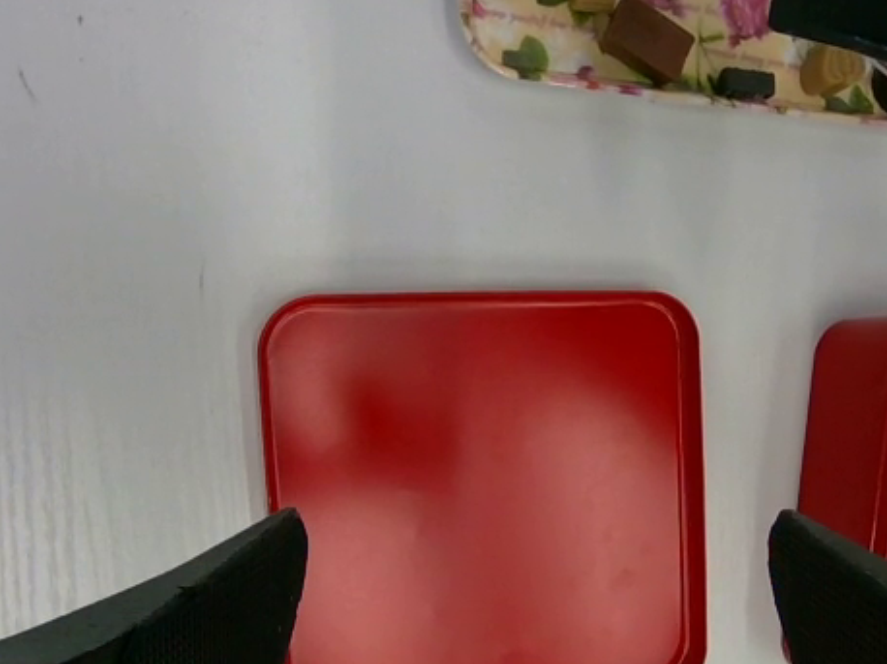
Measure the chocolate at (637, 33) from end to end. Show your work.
Actual span ≈ 3.5 cm
Edge pixels: (611, 18), (684, 62)
Apparent span = √((684 - 611)² + (62 - 18)²) = 85 px
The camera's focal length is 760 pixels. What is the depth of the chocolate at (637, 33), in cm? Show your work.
Distance = focal length × actual span / apparent span = 760 × 3.5 / 85 = 31.3 cm
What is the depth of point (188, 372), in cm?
27.7
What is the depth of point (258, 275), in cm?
28.3
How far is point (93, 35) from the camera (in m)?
0.258
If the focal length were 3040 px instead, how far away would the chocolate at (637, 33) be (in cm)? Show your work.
Distance = focal length × actual span / apparent span = 3040 × 3.5 / 85 = 125.2 cm
